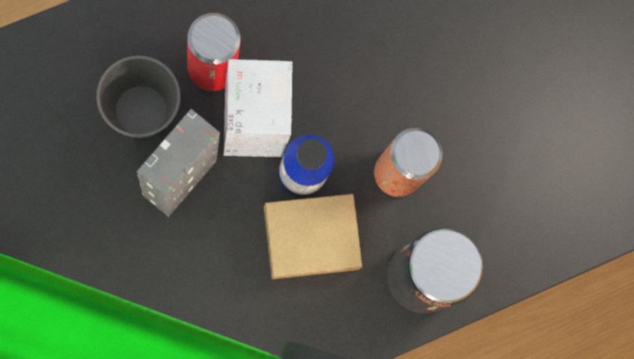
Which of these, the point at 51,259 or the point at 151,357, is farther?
the point at 51,259

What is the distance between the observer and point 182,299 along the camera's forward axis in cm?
146.5

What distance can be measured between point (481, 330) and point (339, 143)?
90.4 centimetres

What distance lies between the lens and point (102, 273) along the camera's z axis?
4.794ft

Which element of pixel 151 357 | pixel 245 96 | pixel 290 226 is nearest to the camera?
pixel 151 357

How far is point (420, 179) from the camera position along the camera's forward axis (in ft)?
4.511

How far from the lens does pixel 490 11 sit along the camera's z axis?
1544 millimetres

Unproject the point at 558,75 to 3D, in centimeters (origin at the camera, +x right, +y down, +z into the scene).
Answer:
(27.3, -11.8, 154.0)

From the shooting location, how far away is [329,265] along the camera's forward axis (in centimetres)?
145.0

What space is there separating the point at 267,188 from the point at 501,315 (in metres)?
0.941

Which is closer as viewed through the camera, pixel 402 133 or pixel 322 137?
pixel 402 133

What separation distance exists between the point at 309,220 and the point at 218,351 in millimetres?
493

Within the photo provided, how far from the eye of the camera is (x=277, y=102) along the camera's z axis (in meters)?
1.364

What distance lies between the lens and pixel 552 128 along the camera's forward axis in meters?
1.530

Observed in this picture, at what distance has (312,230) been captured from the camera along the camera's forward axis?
1454 mm

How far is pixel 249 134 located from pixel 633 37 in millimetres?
481

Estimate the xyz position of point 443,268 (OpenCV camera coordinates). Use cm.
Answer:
(12.5, 8.7, 134.8)
